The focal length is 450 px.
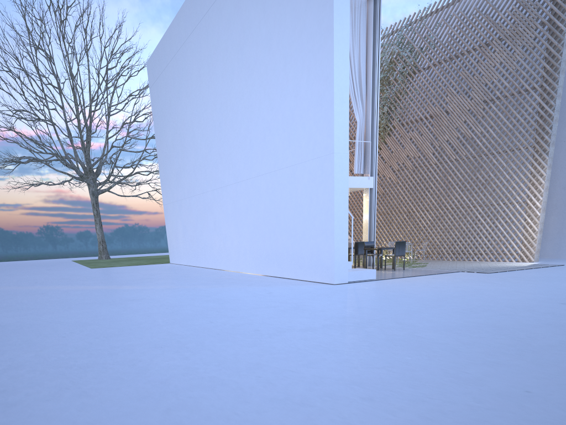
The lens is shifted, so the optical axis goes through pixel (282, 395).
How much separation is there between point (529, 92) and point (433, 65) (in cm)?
203

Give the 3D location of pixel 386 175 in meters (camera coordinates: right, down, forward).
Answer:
(2.09, -4.46, 9.23)

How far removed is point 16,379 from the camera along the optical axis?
6.93ft

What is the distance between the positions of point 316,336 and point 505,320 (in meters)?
1.26

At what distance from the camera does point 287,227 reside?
6.08 m

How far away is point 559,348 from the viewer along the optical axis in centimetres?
224

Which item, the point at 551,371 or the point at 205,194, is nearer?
the point at 551,371

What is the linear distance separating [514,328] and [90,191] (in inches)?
651

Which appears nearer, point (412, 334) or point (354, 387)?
point (354, 387)

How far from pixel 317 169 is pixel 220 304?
7.31 feet

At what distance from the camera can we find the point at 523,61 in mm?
6701

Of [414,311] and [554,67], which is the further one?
[554,67]

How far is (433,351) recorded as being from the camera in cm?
228

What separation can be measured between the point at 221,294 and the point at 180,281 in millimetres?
1886

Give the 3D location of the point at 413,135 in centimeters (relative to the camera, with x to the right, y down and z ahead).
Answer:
(243, -486, 850)

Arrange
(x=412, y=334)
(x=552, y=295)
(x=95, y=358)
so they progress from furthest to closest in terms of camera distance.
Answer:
(x=552, y=295) → (x=412, y=334) → (x=95, y=358)

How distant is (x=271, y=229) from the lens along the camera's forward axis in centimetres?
648

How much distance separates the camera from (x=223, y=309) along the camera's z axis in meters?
3.90

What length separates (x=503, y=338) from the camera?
97.9 inches

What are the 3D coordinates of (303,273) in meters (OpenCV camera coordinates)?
(0.27, -1.59, 5.92)

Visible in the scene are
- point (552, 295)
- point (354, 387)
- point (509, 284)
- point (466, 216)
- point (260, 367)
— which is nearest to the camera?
point (354, 387)

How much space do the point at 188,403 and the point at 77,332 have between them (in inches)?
73.4

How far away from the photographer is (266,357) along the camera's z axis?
7.56 feet
